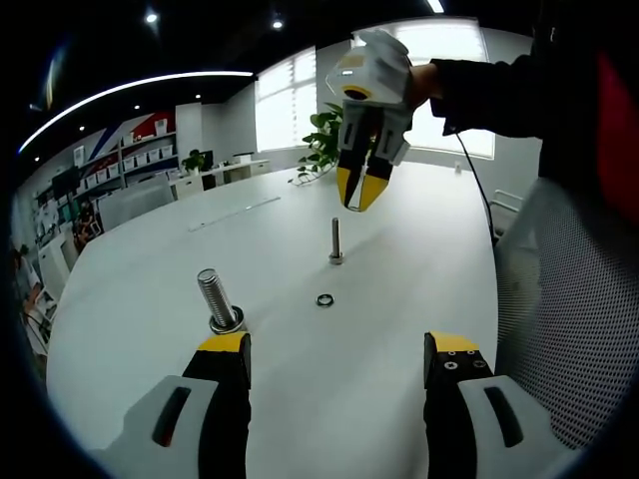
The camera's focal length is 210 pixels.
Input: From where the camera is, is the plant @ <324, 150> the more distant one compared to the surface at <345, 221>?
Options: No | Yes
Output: Yes
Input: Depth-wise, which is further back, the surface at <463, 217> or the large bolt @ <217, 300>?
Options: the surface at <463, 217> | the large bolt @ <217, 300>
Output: the surface at <463, 217>
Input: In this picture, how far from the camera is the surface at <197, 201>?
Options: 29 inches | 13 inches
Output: 29 inches
